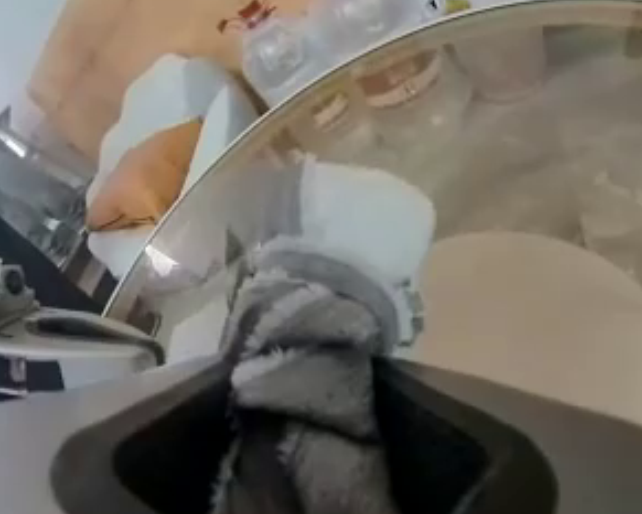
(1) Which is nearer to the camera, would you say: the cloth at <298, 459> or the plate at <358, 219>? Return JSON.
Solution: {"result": "cloth"}
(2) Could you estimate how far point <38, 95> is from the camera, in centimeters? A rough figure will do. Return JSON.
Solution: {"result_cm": 150}
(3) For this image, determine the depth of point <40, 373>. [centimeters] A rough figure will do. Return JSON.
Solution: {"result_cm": 15}
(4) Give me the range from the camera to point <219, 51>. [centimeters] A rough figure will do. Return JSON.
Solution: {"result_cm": 103}
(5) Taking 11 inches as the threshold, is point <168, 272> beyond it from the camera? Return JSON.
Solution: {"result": true}
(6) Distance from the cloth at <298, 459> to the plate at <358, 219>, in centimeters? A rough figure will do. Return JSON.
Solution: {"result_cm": 8}
